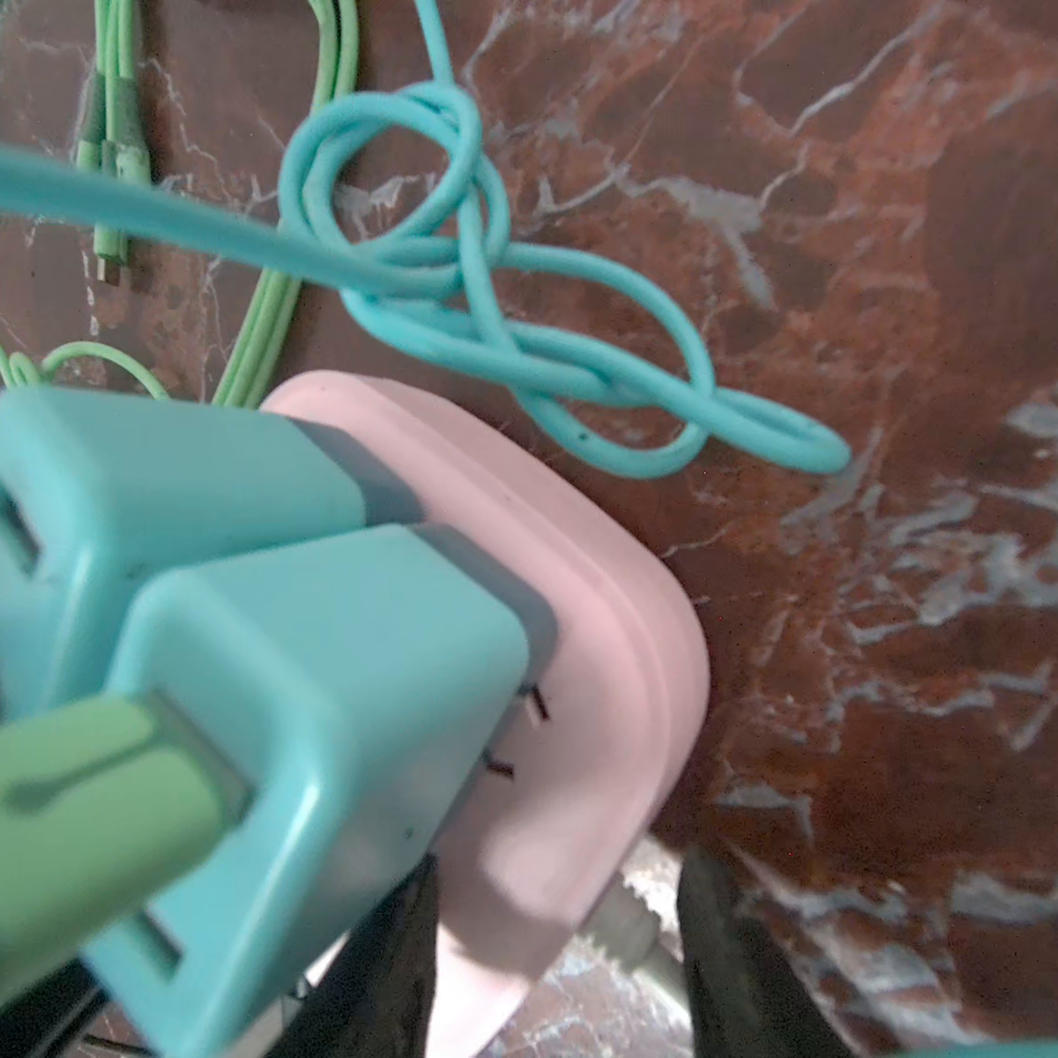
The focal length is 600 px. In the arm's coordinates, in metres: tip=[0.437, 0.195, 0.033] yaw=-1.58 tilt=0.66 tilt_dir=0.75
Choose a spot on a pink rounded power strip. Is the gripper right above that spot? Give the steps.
Pink rounded power strip: at (541, 831)
Where the gripper would land: (546, 873)
Gap right in the picture: about 0.004 m
Gap up in the picture: about 0.011 m
Picture right, in the arm's axes = (cos(yaw), sin(yaw)) = (cos(-1.58), sin(-1.58)) = (-0.009, -1.000)
Picture up, in the arm's axes = (-sin(yaw), cos(yaw)) = (1.000, -0.009)
Move = gap right * picture right + gap up * picture up = 0.004 * (-0.009, -1.000) + 0.011 * (1.000, -0.009) = (0.011, -0.004) m
Goal = tip + move = (0.437, 0.195) + (0.011, -0.004) = (0.448, 0.191) m
Distance to move = sqrt(0.011^2 + (-0.004)^2) = 0.012 m
Lined up (within 0.02 m)? 0.012 < 0.02, so yes
